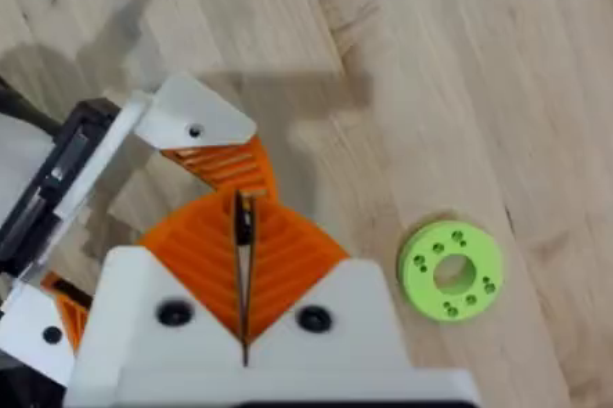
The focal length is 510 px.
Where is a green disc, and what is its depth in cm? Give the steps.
Pixel: (451, 299)
Edge pixels: (399, 271), (501, 271)
Span in the image = 501 - 399 = 102 px
Real span: about 8.9 cm
Distance from the camera = focal length * real span / span in the image = 510 * 8.9 / 102 = 44.5 cm
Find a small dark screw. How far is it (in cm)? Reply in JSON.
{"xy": [51, 335], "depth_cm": 27.4}
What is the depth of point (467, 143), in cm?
43.9
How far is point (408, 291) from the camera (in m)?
0.439
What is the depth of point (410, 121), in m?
0.435
